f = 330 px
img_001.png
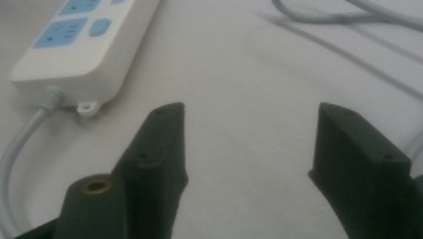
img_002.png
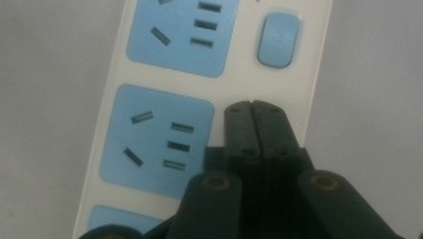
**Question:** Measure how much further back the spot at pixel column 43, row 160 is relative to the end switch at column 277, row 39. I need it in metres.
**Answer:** 0.044

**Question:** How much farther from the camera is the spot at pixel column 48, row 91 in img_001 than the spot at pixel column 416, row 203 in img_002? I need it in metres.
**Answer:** 0.079

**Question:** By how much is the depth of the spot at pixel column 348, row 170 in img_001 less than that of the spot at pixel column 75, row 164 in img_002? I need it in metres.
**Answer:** 0.066

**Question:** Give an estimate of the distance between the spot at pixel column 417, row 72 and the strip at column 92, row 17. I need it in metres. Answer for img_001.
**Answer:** 0.252

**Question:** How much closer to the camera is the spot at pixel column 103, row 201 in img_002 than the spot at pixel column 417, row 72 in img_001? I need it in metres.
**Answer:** 0.133

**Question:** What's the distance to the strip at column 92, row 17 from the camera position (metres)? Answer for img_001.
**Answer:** 0.252

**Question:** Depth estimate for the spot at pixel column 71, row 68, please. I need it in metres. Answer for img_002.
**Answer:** 0.146

